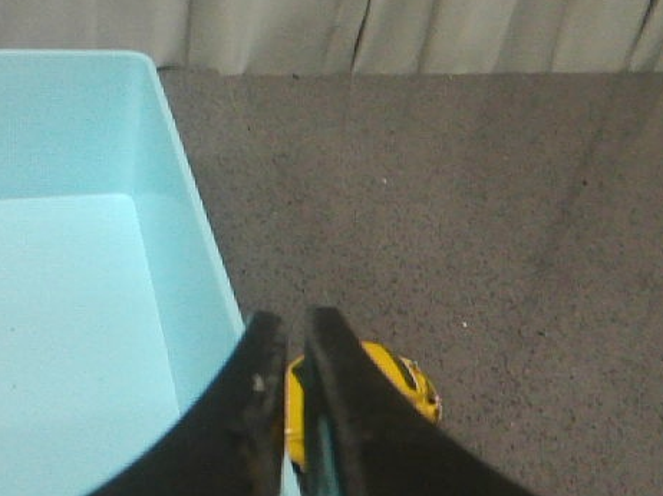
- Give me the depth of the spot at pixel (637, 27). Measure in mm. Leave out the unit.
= 812
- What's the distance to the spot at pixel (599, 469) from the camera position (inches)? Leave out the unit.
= 14.8
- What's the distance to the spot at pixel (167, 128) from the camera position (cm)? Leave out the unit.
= 36.2
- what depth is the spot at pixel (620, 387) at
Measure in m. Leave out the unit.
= 0.424
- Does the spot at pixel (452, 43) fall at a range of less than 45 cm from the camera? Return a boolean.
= False
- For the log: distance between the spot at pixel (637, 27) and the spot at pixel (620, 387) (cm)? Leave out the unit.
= 54.0
